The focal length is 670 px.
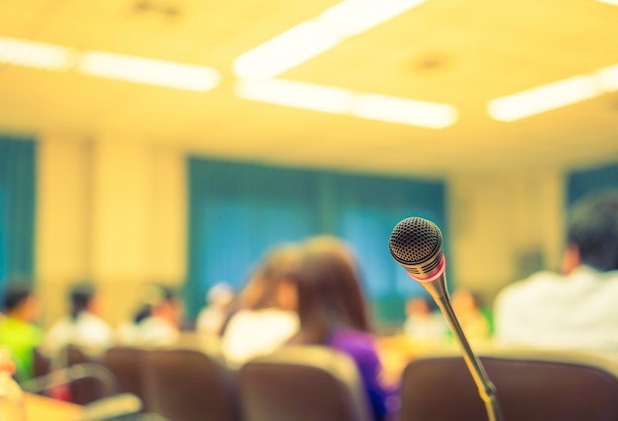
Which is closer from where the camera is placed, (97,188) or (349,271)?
(349,271)

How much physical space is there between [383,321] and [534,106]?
747 centimetres

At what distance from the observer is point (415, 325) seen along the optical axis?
6.64 metres

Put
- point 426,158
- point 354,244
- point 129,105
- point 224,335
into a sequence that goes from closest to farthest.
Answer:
point 224,335
point 129,105
point 426,158
point 354,244

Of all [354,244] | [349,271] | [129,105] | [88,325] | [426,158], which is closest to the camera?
[349,271]

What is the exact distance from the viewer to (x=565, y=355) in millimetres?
1028

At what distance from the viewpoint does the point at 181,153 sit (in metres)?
7.80

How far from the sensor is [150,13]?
3.66 m

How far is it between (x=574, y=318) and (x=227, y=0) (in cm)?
152

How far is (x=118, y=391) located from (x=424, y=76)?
1.79 meters

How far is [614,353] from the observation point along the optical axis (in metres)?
1.42

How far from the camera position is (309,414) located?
1.60m

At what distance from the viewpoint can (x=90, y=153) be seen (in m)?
7.34

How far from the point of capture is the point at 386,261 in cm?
909

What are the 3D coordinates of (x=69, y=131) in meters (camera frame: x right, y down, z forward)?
(-2.46, -0.81, 6.93)

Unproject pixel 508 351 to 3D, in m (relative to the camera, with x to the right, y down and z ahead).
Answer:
(0.32, 0.22, 1.07)

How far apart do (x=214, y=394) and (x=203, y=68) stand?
3.23m

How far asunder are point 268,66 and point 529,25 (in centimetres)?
316

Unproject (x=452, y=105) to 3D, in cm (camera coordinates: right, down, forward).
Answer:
(50, -37, 237)

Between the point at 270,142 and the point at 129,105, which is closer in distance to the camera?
the point at 129,105

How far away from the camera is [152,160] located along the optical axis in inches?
299

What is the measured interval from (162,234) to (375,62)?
4883 millimetres

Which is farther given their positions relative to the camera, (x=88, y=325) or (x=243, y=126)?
(x=243, y=126)
